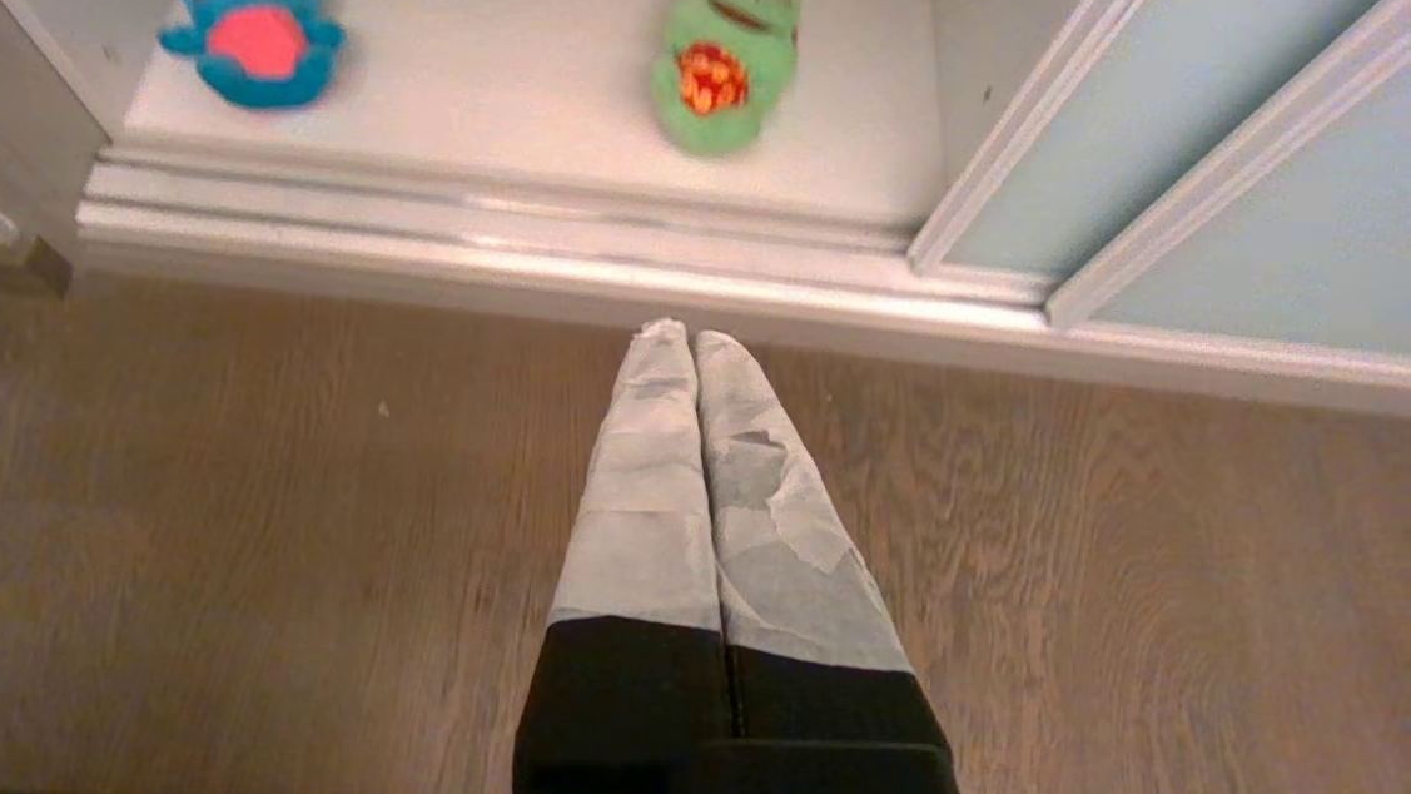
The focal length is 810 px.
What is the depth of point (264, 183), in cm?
74.7
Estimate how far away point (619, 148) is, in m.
0.767
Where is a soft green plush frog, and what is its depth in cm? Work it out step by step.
Location: (729, 58)
Edges: (664, 37), (781, 90)
Size in the image = sqrt((781 - 664)^2 + (90 - 37)^2) = 128 px
Actual size: about 11.9 cm
Depth = focal length * actual size / size in the image = 810 * 11.9 / 128 = 75.3 cm
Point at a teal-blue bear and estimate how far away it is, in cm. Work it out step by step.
Location: (262, 39)
Edges: (191, 14), (345, 41)
Size in the image = sqrt((345 - 191)^2 + (41 - 14)^2) = 156 px
Actual size: about 13.5 cm
Depth = focal length * actual size / size in the image = 810 * 13.5 / 156 = 70.1 cm
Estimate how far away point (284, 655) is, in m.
0.663
